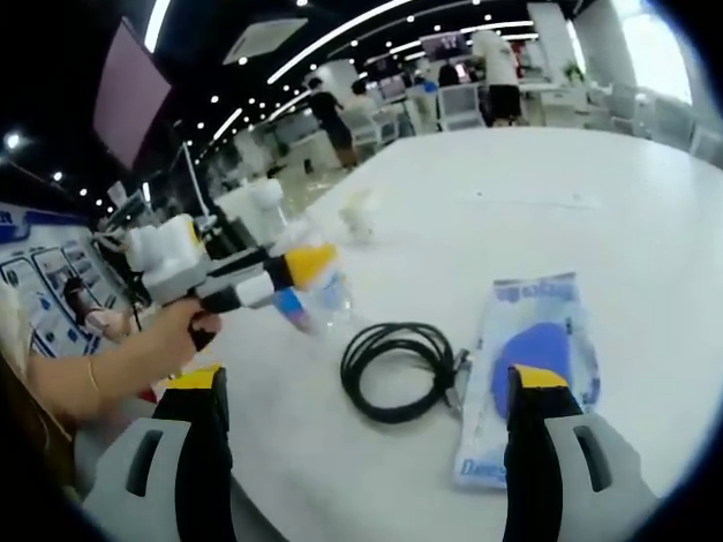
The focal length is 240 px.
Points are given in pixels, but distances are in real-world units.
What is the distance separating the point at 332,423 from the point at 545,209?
432mm

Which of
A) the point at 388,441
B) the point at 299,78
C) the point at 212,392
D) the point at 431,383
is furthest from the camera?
the point at 299,78

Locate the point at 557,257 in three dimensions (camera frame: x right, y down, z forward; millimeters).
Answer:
(252, -15, 240)

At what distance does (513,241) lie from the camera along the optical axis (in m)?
0.30

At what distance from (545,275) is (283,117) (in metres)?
5.58

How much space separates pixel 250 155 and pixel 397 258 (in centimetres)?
539.2

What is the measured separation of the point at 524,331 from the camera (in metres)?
0.19

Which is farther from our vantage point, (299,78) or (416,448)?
(299,78)

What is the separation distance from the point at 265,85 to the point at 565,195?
573.5 cm

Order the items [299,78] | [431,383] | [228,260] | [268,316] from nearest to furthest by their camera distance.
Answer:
1. [431,383]
2. [228,260]
3. [268,316]
4. [299,78]

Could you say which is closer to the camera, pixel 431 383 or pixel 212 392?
pixel 212 392

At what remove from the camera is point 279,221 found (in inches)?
8.80

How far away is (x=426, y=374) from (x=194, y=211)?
0.76 m

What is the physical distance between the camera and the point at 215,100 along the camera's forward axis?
3.31m

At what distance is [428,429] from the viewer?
0.18 meters

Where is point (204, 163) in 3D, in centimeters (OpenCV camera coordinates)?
(-341.0, -230.5, 411.4)

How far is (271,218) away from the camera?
0.22m

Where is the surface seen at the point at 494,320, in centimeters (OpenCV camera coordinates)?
(13.3, 5.0, 21.6)

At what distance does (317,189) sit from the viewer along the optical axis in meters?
3.62

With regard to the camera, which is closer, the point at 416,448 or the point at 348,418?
the point at 416,448

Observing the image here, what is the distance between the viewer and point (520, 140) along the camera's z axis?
56.6 cm

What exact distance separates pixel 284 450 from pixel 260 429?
4.7 cm

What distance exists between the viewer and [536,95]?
60.20 inches
